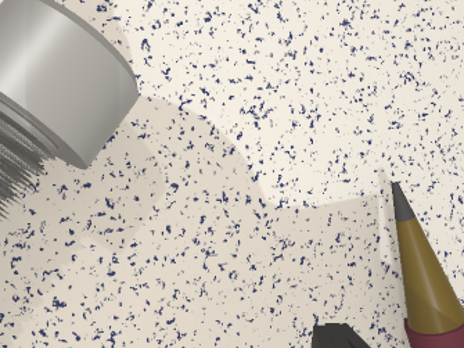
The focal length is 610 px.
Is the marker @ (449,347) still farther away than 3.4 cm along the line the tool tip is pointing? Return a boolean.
false
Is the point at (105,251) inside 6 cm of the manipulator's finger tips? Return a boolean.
true
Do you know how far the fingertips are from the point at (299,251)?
5 cm
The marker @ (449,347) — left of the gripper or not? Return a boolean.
false
